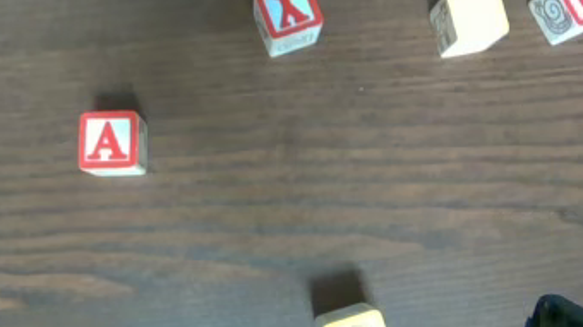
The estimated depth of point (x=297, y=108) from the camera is 32.3 cm.
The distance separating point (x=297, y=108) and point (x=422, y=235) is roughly 10.0 cm.
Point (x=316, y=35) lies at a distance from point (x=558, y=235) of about 17.7 cm.
